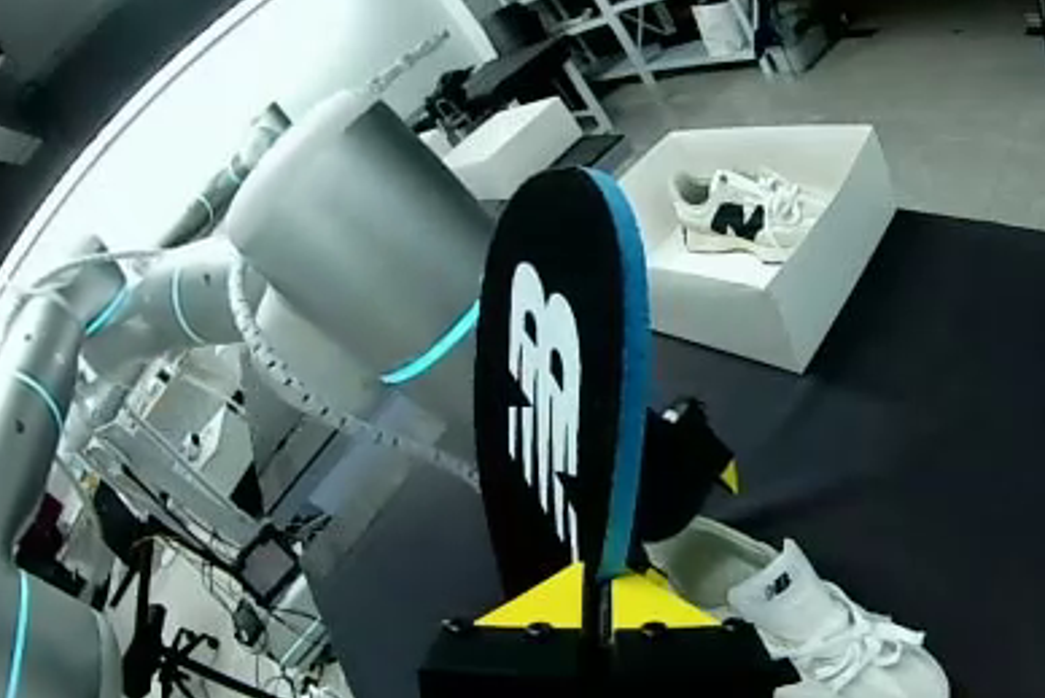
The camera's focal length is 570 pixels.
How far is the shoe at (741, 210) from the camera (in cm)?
82.5
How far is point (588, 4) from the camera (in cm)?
402.5
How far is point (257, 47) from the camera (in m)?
3.35
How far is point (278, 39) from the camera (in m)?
3.42
